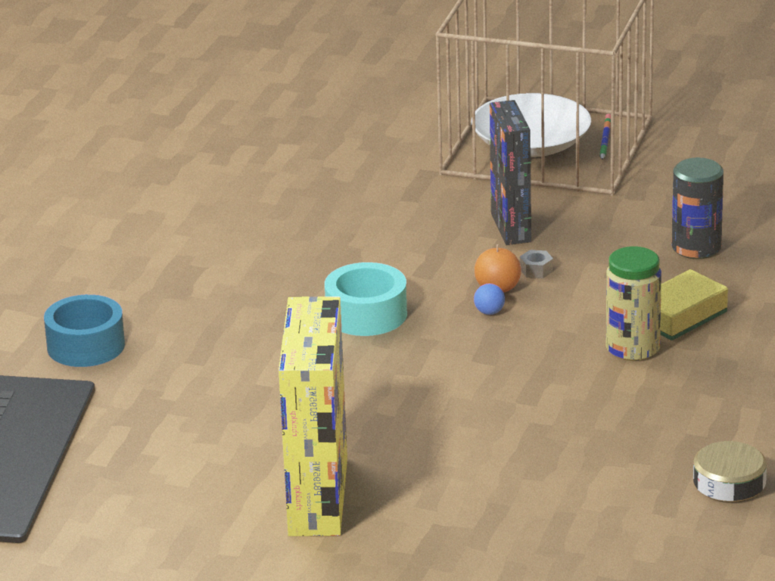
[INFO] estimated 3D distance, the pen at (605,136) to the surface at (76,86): 0.81 meters
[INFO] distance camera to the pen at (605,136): 4.29 meters
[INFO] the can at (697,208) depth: 3.96 meters
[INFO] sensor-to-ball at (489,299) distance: 3.87 meters
